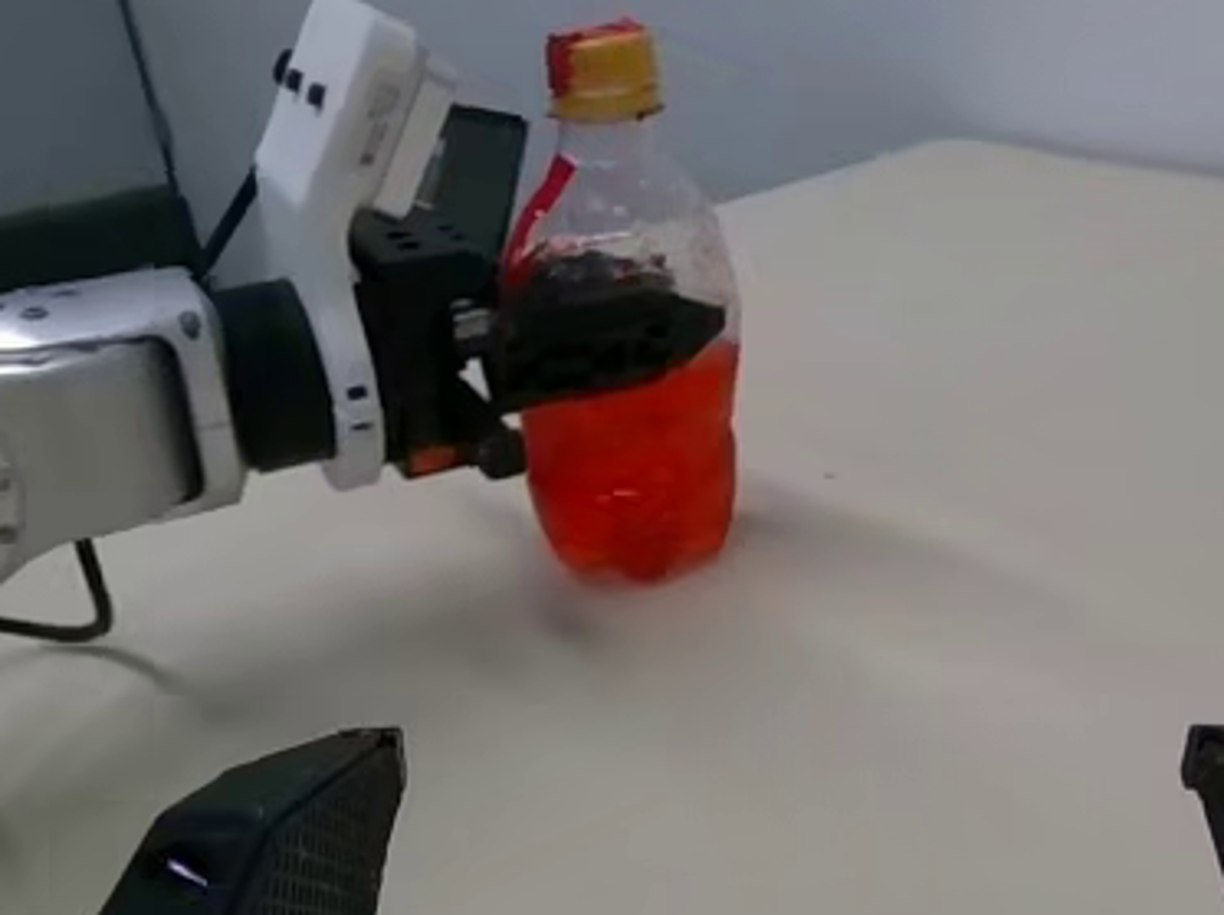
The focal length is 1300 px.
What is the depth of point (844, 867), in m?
0.29
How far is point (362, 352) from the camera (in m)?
0.33
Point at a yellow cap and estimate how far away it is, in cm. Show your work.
Pixel: (602, 70)
Opposite edges: (549, 79), (656, 67)
Apparent size = √((656 - 549)² + (79 - 67)²) = 108 px
Actual size ≈ 3.0 cm
Distance = focal length × actual size / apparent size = 1300 × 3.0 / 108 = 36.1 cm
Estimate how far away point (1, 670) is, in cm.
40.2
